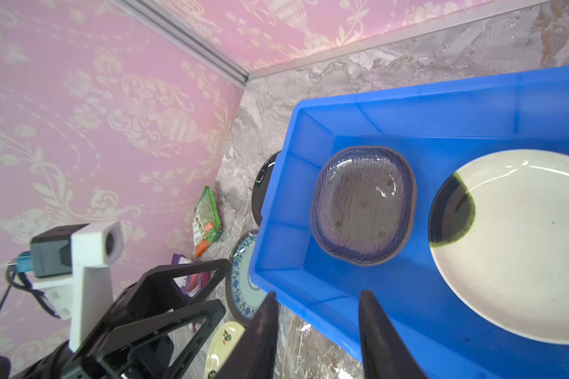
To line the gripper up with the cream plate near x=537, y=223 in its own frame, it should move 20 cm right and 5 cm down.
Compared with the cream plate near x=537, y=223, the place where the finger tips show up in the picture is lower.
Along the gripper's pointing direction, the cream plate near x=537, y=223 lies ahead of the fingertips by 11 cm.
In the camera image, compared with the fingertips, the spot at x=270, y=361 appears lower.
